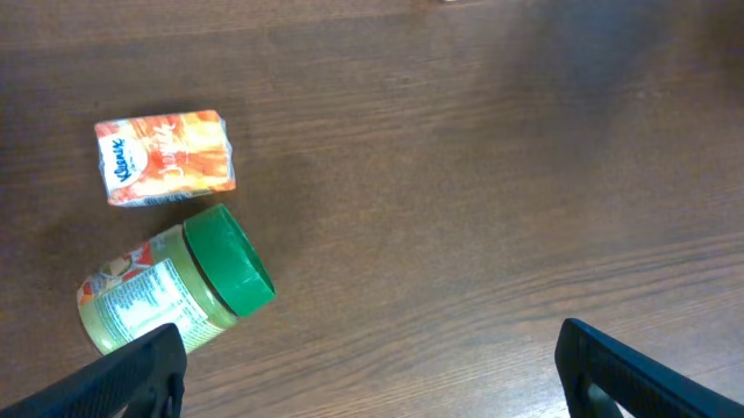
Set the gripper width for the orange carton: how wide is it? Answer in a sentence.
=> To grasp the orange carton, the gripper must open about 0.054 meters.
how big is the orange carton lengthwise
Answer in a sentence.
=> The physical length of the orange carton comes to roughly 0.079 meters.
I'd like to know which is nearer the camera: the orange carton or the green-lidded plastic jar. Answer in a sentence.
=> The orange carton and the green-lidded plastic jar differ in depth, and the closer of them is the green-lidded plastic jar.
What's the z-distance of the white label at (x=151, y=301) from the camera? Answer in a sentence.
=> The image puts the white label at (x=151, y=301) at a depth of 0.185 meters.
